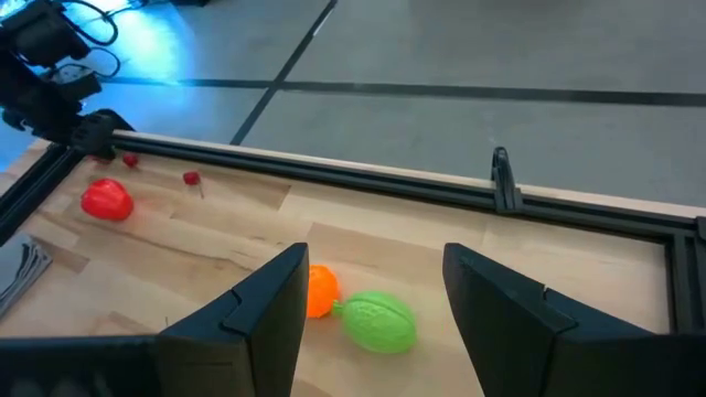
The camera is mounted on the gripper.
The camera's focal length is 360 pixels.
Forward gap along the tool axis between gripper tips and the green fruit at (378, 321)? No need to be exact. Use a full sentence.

The gripper's remaining advance to be level with the green fruit at (378, 321) is 6 inches.

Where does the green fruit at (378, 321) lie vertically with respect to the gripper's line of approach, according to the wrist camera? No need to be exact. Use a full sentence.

Seen from the wrist camera, the green fruit at (378, 321) sits off the gripper axis vertically, at 6 inches down.

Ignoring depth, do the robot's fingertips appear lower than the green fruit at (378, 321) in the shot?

No.

